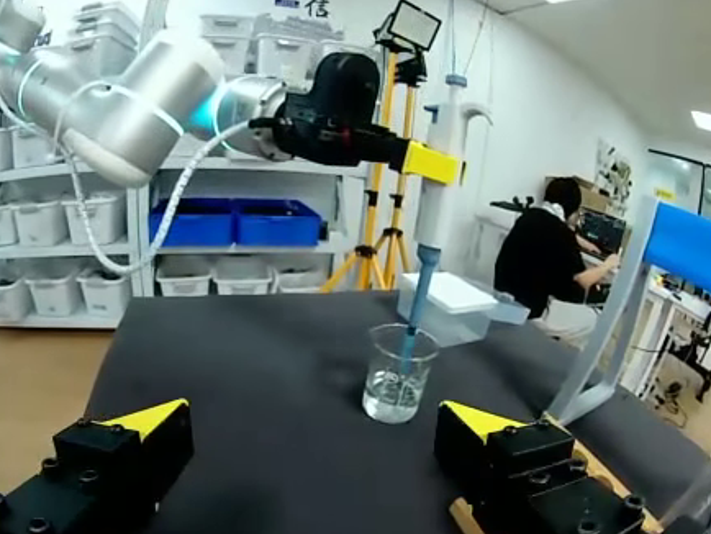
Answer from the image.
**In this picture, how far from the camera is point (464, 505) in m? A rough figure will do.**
0.21 m

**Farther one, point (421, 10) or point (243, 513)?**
point (421, 10)

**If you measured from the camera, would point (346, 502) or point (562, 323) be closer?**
point (346, 502)

